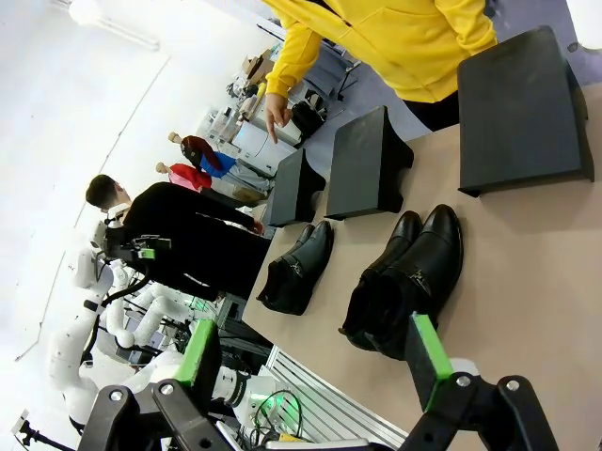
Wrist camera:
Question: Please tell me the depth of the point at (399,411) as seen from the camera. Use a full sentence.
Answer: The camera's distance to the point at (399,411) comes out to 47.6 cm.

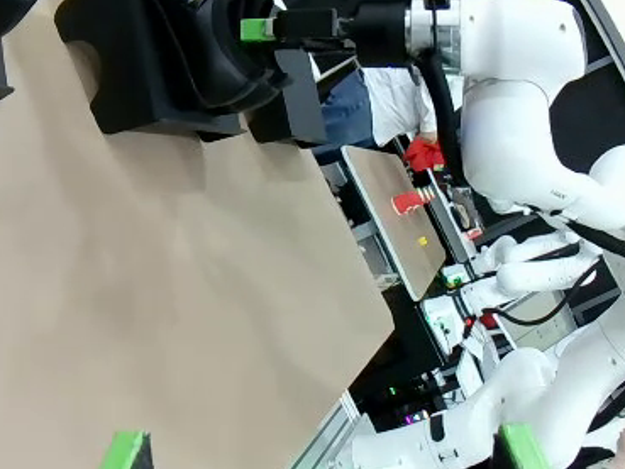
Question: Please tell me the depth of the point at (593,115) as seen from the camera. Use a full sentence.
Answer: The camera's distance to the point at (593,115) comes out to 411.9 cm.

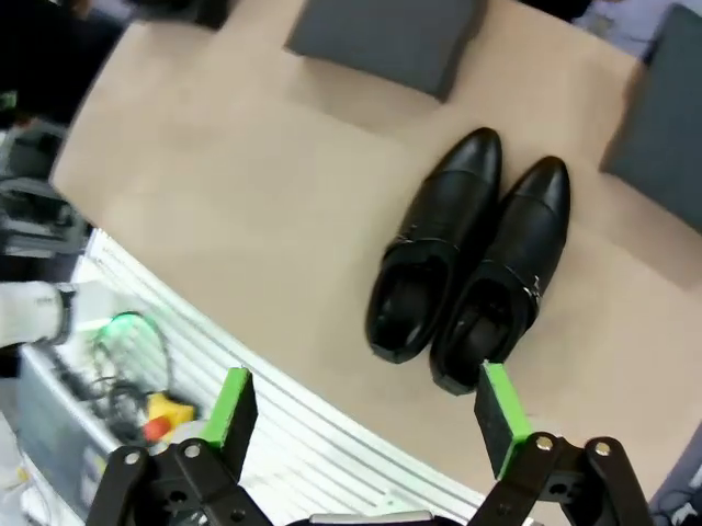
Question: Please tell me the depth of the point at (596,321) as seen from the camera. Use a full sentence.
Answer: The camera's distance to the point at (596,321) comes out to 38.3 cm.

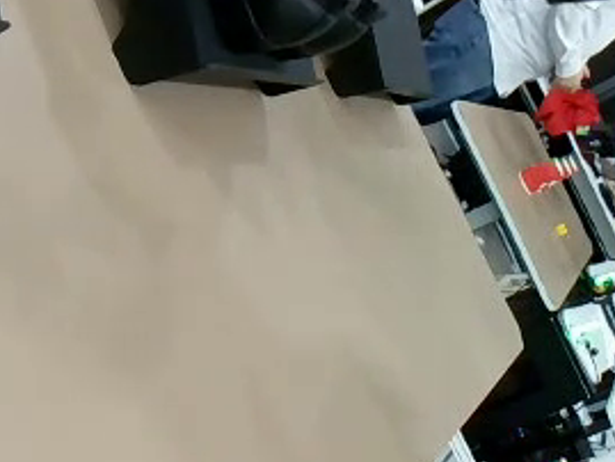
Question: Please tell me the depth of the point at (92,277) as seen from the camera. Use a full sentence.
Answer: The camera's distance to the point at (92,277) comes out to 48.1 cm.

